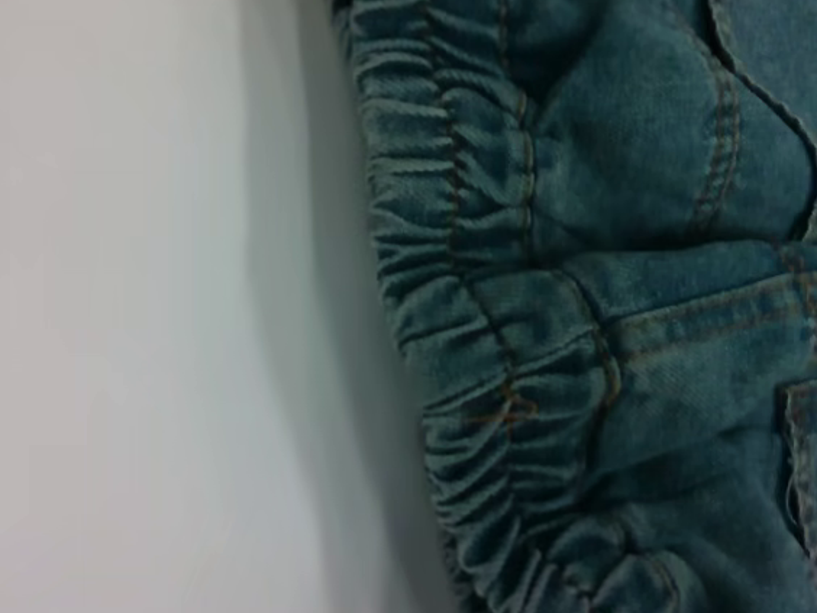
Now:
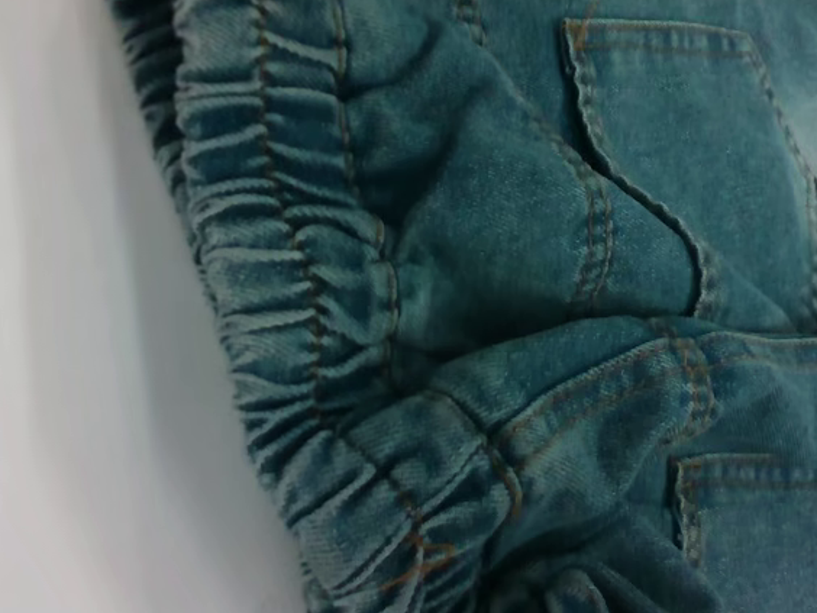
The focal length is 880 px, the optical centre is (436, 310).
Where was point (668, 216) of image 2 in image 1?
[789, 116]
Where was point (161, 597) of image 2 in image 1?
[326, 418]
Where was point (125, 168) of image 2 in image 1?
[299, 24]
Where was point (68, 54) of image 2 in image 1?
out of view
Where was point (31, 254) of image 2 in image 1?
[220, 95]
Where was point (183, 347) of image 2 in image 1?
[346, 196]
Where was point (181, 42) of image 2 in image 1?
out of view
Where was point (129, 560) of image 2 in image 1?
[300, 381]
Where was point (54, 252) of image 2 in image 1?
[239, 96]
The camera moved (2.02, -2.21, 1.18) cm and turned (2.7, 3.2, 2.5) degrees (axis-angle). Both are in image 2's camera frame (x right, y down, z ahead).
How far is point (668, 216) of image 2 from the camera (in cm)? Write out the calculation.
Match in image 1: (789, 116)
Lens distortion: small
Without the rotation = (789, 116) rotated by (-2.7, -3.2, -2.5) degrees = (723, 149)
Parallax in y = 149 - 216 = -67 px
Pixels from centre = 149 - 310 = -161 px
Depth = (focal length * move down - pixels from centre * move ahead) / parallax = (880 * (-2.21) - (-161) * 1.18) / (-67) = (-1944.8 - (-189.98)) / (-67) = -1754.82 / (-67) = 26.2 cm
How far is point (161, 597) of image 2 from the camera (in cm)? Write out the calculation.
Match in image 1: (326, 418)
Lens distortion: small
Without the rotation = (326, 418) rotated by (-2.7, -3.2, -2.5) degrees = (281, 467)
Parallax in y = 467 - 597 = -130 px
Pixels from centre = 467 - 310 = 157 px
Depth = (focal length * move down - pixels from centre * move ahead) / parallax = (880 * (-2.21) - 157 * 1.18) / (-130) = (-1944.8 - 185.26) / (-130) = -2130.06 / (-130) = 16.4 cm
